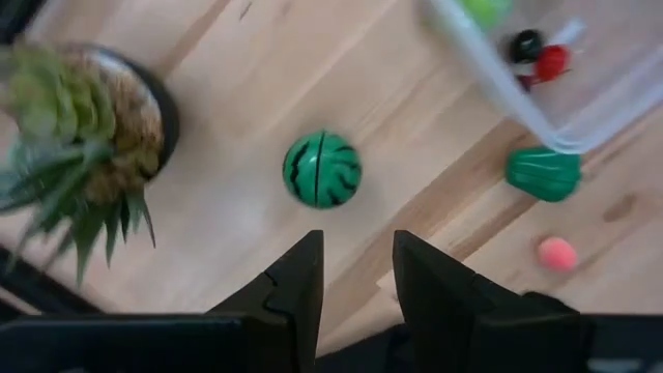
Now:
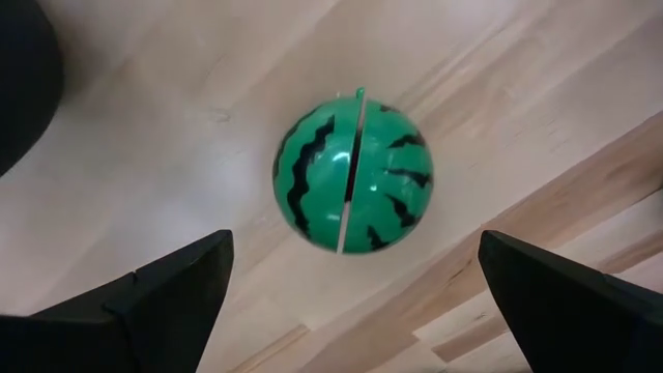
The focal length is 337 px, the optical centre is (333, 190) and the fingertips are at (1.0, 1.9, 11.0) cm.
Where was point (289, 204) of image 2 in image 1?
[291, 181]
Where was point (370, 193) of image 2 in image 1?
[327, 173]
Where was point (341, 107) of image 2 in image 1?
[313, 136]
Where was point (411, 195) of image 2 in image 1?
[350, 174]
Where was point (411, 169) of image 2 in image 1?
[347, 161]
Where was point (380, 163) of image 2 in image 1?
[330, 159]
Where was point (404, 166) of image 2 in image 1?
[345, 159]
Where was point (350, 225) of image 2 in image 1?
[320, 190]
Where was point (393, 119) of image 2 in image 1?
[337, 140]
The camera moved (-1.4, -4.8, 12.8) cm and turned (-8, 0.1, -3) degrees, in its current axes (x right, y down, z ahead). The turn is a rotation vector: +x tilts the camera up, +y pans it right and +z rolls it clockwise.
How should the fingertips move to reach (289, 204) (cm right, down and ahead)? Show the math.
In image 1: (291, 181)
Lens distortion: small
Corrected for the turn = (291, 181) rotated by (8, -0.1, 3) degrees = (292, 131)
Parallax in y = 131 - 204 = -73 px
Pixels from centre = 131 - 190 = -59 px
Depth = (focal length * move down - pixels from centre * move ahead) / parallax = (337 * (-4.8) - (-59) * 12.8) / (-73) = (-1617.6 - (-755.2)) / (-73) = -862.4 / (-73) = 11.8 cm
Right of the camera = (x - centre x) * depth / focal length = (289 - 333) * 11.8 / 337 = -1.5 cm
Down from the camera = (y - centre y) * depth / focal length = (204 - 190) * 11.8 / 337 = 0.5 cm
From the fingertips = (right, down, depth) - fingertips = (-1.5, 0.5, 11.8) - (1.0, 1.9, 11.0) = (-2.5, -1.4, 0.8) cm
Between the fingers? maybe
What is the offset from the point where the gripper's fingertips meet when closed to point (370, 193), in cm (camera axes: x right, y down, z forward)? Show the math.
In image 1: (327, 173)
Lens distortion: small
Corrected for the turn = (327, 173) rotated by (8, -0.1, 3) degrees = (328, 125)
Parallax in y = 125 - 193 = -68 px
Pixels from centre = 125 - 190 = -65 px
Depth = (focal length * move down - pixels from centre * move ahead) / parallax = (337 * (-4.8) - (-65) * 12.8) / (-68) = (-1617.6 - (-832)) / (-68) = -785.6 / (-68) = 11.6 cm
Right of the camera = (x - centre x) * depth / focal length = (370 - 333) * 11.6 / 337 = 1.3 cm
Down from the camera = (y - centre y) * depth / focal length = (193 - 190) * 11.6 / 337 = 0.1 cm
From the fingertips = (right, down, depth) - fingertips = (1.3, 0.1, 11.6) - (1.0, 1.9, 11.0) = (0.3, -1.8, 0.6) cm
Between the fingers? maybe
